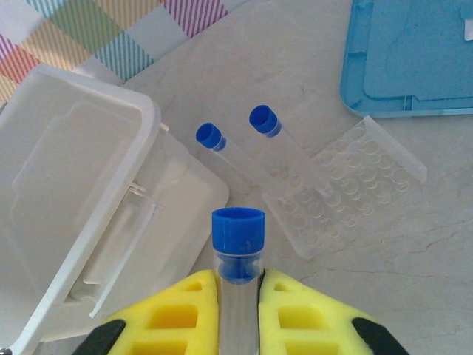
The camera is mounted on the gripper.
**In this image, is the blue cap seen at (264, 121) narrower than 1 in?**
Yes

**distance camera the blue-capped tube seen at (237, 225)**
~3.1 in

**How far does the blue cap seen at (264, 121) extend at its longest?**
~0.9 in

